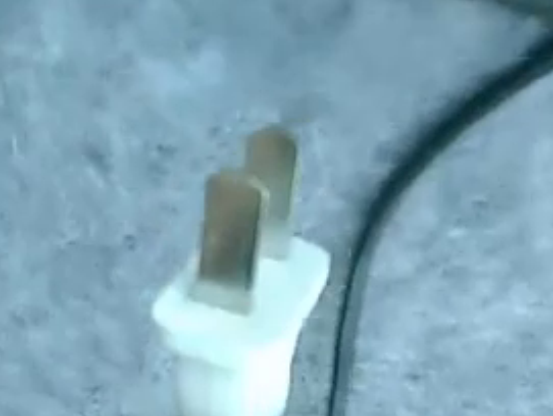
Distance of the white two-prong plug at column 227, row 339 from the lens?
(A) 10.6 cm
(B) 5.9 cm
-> (A)
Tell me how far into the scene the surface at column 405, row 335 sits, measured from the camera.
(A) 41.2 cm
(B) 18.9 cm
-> (B)
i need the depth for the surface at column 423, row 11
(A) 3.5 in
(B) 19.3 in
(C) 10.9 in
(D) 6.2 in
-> (D)
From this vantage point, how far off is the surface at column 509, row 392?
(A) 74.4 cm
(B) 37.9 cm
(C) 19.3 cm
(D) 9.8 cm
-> (C)
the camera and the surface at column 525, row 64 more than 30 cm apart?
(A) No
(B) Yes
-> (A)
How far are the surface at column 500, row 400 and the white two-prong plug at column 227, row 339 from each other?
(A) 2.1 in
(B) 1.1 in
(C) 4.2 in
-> (C)
